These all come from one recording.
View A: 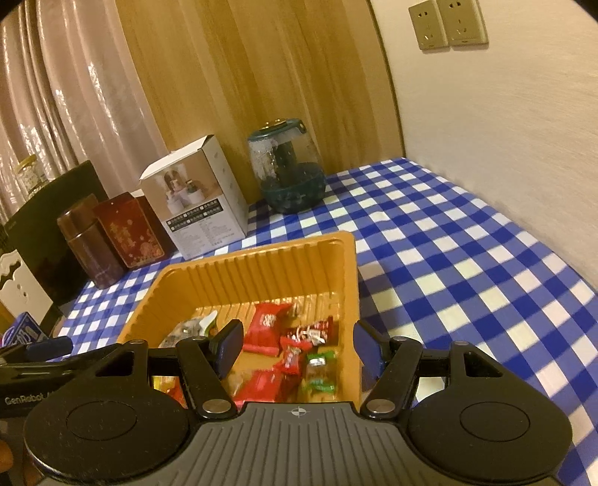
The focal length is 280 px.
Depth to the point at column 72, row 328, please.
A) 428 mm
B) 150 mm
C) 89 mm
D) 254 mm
A) 428 mm
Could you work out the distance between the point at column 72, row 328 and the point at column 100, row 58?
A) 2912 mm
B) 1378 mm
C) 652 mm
B) 1378 mm
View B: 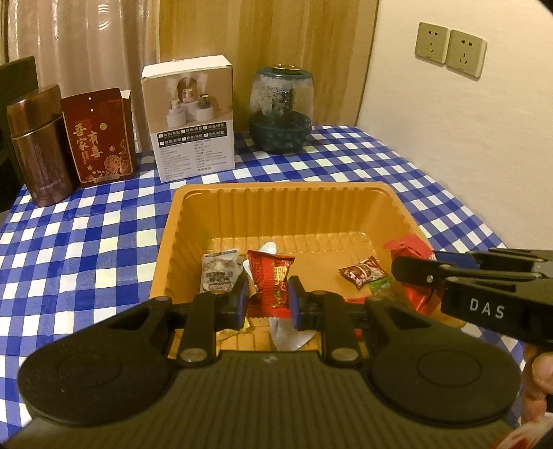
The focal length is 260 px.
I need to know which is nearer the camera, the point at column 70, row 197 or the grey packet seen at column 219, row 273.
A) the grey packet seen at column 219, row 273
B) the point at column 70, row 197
A) the grey packet seen at column 219, row 273
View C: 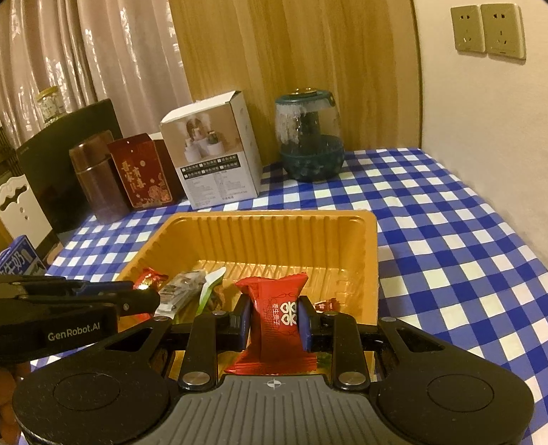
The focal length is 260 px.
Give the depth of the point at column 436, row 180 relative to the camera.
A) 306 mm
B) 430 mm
B) 430 mm
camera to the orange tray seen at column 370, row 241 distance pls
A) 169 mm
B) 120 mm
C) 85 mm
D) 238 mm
D) 238 mm
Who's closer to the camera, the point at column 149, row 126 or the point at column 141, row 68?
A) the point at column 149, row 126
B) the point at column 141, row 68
B) the point at column 141, row 68
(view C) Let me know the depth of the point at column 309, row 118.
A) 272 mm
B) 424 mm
B) 424 mm
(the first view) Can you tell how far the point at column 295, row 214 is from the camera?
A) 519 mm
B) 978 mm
A) 519 mm
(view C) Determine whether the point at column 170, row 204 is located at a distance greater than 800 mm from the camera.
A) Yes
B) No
B) No
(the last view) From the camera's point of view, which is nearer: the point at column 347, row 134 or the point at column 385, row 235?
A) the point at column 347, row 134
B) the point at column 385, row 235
B) the point at column 385, row 235
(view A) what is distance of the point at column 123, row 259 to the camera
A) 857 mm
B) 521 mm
B) 521 mm
